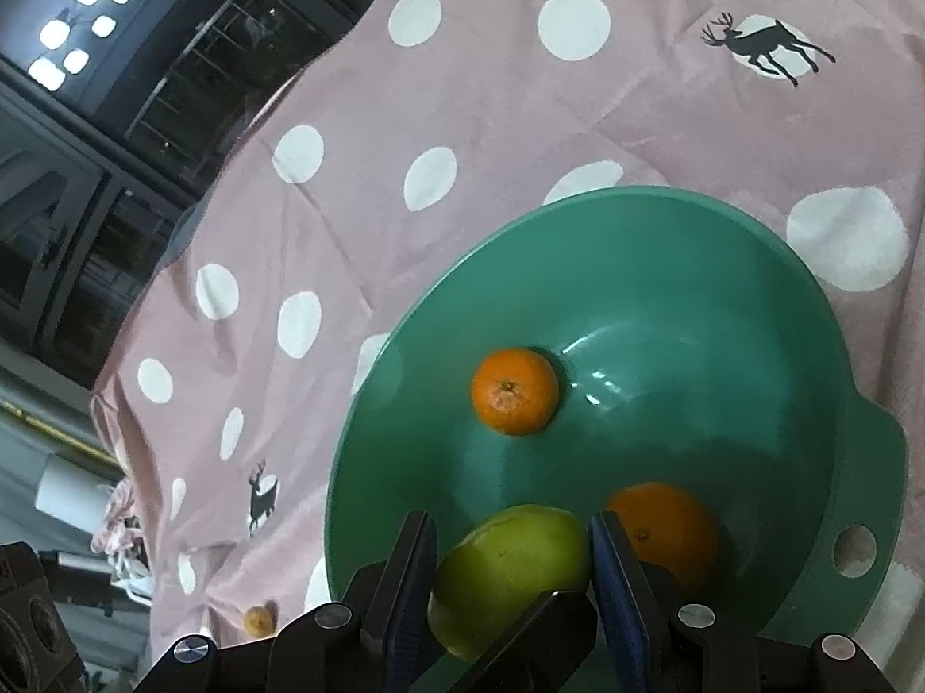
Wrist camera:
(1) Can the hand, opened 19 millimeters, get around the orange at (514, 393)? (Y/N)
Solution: N
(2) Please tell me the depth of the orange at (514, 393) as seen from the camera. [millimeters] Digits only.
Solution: 226
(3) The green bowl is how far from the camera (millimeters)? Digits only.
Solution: 195
